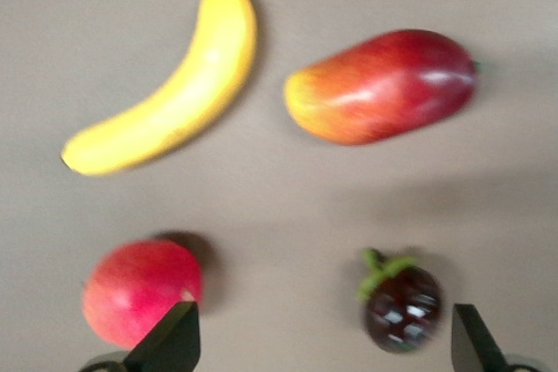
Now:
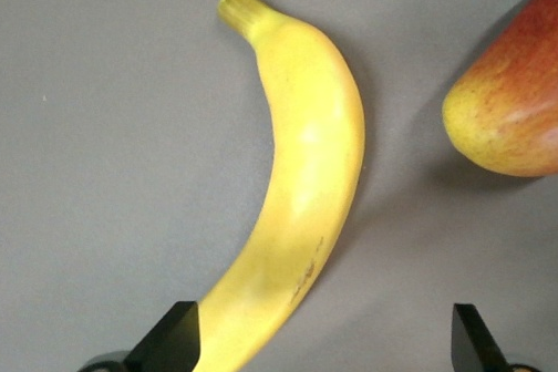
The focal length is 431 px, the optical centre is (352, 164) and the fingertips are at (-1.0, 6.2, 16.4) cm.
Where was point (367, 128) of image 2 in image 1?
[253, 70]
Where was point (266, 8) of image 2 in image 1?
out of view
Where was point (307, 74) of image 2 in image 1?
[225, 21]
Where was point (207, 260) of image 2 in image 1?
[123, 101]
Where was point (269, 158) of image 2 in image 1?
[182, 57]
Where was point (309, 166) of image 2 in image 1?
[200, 73]
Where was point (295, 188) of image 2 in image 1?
[188, 82]
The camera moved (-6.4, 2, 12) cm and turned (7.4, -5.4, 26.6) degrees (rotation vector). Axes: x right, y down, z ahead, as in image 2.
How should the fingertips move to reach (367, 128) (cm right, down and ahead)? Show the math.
Same point in image 1: (253, 70)
Lens distortion: small
With the camera's turn undone = (253, 70) rotated by (-7.4, 5.4, -26.6) degrees = (277, 169)
Shift in x = 277 - 367 = -90 px
Pixels from centre = 277 - 352 = -75 px
Depth = (focal length * move right - pixels from centre * move ahead) / shift = (431 * (-6.4) - (-75) * 12) / (-90) = (-2758.4 - (-900)) / (-90) = -1858.4 / (-90) = 20.6 cm
Right of the camera = (x - centre x) * depth / focal length = (367 - 352) * 20.6 / 431 = 0.7 cm
Down from the camera = (y - centre y) * depth / focal length = (128 - 164) * 20.6 / 431 = -1.7 cm
From the fingertips = (right, down, depth) - fingertips = (0.7, -1.7, 20.6) - (-1.0, 6.2, 16.4) = (1.7, -7.9, 4.2) cm
Between the fingers? no
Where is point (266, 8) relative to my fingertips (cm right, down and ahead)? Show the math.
Same point in image 1: out of view, so can't triangulate
Depth by eye ≈ 18.9 cm
Right of the camera = (x - centre x) * depth / focal length = (266 - 352) * 18.9 / 431 = -3.8 cm
Down from the camera = (y - centre y) * depth / focal length = (8 - 164) * 18.9 / 431 = -6.8 cm
From the fingertips = (right, down, depth) - fingertips = (-3.8, -6.8, 18.9) - (-1.0, 6.2, 16.4) = (-2.8, -13.0, 2.5) cm
Between the fingers? no
